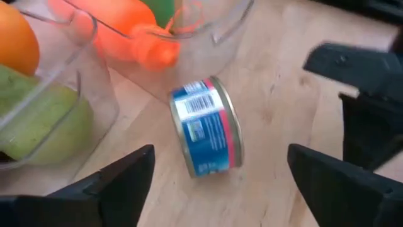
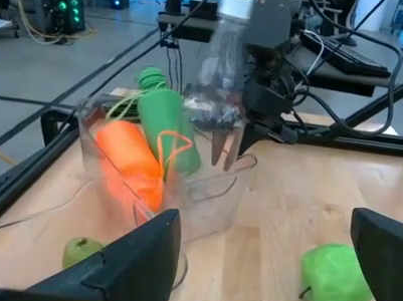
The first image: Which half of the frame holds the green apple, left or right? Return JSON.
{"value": "left"}
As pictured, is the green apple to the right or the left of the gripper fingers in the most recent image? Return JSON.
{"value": "right"}
